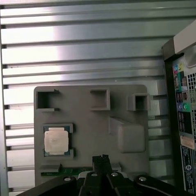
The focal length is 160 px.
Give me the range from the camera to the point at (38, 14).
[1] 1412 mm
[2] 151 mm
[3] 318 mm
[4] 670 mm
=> 3
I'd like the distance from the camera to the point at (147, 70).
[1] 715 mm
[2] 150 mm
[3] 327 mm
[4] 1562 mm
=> 3
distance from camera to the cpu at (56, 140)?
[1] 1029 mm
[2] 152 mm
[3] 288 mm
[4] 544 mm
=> 3
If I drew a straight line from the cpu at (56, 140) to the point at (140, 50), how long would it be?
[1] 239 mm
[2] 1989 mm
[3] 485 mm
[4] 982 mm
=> 1
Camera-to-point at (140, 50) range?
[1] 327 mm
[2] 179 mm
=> 1
